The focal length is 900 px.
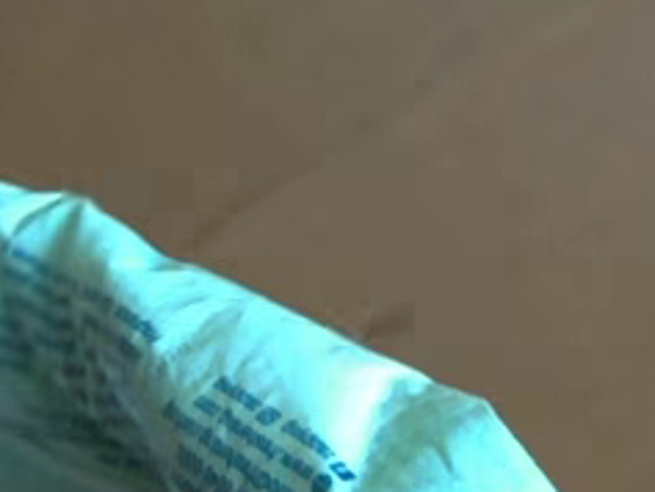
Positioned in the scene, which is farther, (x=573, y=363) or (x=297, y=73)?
(x=573, y=363)

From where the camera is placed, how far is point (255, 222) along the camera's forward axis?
0.718ft

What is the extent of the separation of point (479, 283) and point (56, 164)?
0.107 m

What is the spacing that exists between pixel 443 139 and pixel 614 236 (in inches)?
1.88

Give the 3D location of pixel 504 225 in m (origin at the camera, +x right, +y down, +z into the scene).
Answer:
(0.042, -0.005, 0.216)

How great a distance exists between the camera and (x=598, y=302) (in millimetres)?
221

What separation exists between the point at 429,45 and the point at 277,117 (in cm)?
3.9

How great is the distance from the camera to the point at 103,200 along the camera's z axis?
8.60 inches

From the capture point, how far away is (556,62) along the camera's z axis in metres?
0.202

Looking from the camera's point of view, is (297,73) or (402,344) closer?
(297,73)

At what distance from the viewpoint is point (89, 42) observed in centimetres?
20.6

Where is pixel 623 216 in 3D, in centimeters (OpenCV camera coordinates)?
(7.0, -0.7, 21.4)

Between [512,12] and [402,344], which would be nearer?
[512,12]

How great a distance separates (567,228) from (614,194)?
0.013 metres

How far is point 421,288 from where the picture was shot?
22.3cm

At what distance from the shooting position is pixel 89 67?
0.682 ft

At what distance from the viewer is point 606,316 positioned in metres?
0.223

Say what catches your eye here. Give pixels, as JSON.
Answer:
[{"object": "crumpled mint-green packet", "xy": [230, 449]}]
